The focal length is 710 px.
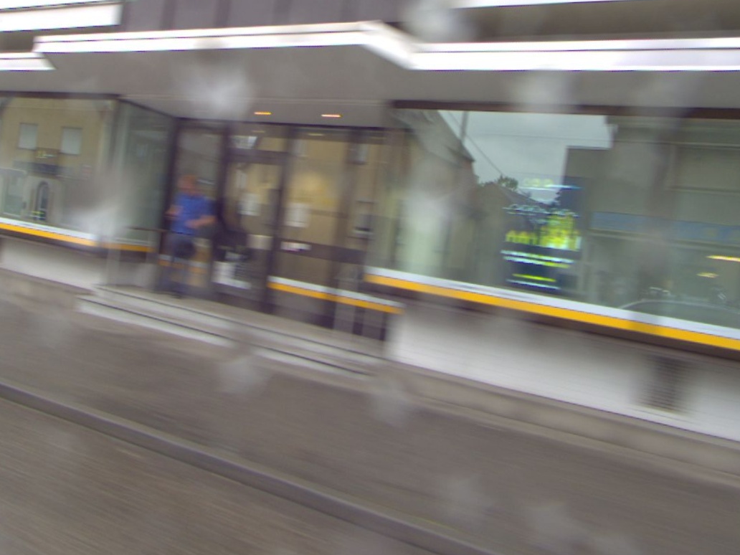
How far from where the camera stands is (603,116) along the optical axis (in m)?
6.84

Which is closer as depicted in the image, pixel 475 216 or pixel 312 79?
pixel 312 79

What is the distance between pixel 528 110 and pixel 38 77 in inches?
265

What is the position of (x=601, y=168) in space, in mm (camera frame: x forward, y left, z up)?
(8026, -2451, 1146)

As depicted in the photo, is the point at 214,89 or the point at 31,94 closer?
the point at 214,89

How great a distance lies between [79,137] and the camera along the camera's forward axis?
10.9 metres

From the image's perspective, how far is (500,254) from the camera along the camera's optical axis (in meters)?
8.47

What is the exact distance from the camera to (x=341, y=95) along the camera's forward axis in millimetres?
7782

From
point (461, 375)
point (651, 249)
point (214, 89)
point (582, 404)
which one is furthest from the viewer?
point (214, 89)

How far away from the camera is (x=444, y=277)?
325 inches

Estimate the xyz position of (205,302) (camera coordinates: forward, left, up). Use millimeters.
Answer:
(10029, 2392, -351)

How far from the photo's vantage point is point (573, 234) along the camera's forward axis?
277 inches

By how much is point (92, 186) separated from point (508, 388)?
7095mm

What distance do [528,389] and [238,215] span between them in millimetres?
6390

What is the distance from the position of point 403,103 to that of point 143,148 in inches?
184

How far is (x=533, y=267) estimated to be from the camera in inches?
284

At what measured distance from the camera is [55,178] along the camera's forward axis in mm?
10331

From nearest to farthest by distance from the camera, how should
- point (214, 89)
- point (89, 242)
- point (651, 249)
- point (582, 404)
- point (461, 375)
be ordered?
point (651, 249), point (582, 404), point (461, 375), point (214, 89), point (89, 242)

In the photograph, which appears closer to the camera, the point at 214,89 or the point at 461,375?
the point at 461,375

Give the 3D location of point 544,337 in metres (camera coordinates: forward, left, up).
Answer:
(7.40, -1.69, -0.56)

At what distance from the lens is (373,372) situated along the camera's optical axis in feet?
25.3

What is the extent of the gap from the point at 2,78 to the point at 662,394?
9494 millimetres

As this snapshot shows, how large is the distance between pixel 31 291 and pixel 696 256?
28.5 ft
